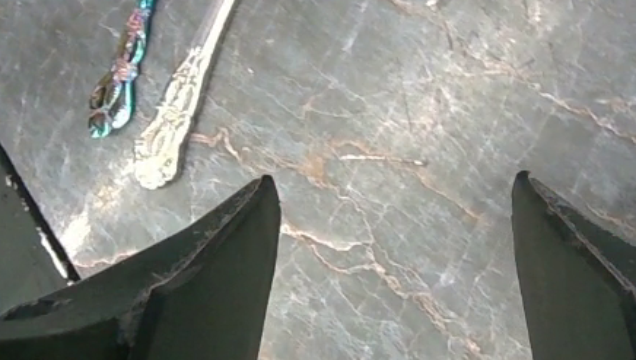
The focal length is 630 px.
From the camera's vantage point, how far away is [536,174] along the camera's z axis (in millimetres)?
201

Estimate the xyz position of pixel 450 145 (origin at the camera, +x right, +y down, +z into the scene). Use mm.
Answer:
(46, -12, 216)

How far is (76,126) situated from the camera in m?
0.315

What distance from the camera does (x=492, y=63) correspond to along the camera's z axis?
0.672ft

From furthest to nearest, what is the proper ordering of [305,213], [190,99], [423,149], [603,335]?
[190,99], [305,213], [423,149], [603,335]

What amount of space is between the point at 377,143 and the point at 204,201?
86 millimetres

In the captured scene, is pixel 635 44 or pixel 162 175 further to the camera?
pixel 162 175

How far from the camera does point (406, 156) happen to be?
225 mm

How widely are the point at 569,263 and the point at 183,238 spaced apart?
64 mm

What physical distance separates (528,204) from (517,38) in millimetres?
92

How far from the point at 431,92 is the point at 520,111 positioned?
33 millimetres

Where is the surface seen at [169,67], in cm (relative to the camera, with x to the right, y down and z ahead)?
(-6.3, -4.9, 28.2)

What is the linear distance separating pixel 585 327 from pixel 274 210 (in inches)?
3.04

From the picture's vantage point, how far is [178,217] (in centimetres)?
28.6

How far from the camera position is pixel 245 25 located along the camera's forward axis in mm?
258

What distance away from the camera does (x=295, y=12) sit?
24.5 cm

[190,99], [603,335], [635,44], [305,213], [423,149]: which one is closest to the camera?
[603,335]

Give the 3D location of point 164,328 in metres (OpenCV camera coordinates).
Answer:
(-0.019, 0.018, 0.083)

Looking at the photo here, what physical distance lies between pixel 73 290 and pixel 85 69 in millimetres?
240

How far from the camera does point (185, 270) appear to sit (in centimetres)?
9.5

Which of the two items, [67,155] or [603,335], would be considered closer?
[603,335]

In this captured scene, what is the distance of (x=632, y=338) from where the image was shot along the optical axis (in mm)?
71

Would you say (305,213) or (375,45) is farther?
(305,213)
